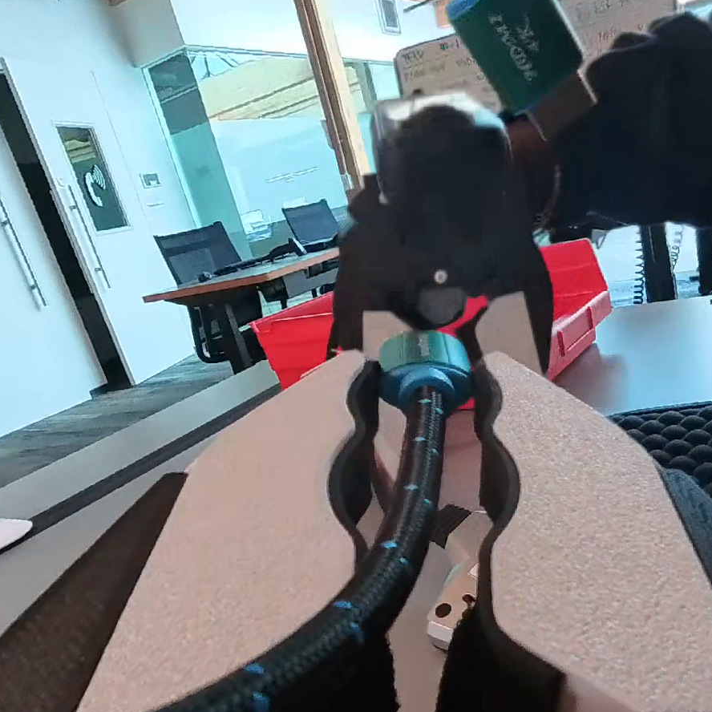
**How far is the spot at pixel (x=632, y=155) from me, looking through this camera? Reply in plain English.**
Approximately 13.7 inches.

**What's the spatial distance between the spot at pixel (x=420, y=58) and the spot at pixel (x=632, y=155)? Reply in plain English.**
56.2 inches or so.

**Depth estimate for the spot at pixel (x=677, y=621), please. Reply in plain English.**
About 2.6 inches.

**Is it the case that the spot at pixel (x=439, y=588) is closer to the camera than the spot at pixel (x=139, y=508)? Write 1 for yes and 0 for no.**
0

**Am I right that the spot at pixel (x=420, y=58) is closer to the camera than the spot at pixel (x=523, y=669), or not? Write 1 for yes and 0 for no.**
0

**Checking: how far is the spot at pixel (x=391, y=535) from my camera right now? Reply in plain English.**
It's roughly 3.5 inches from the lens.

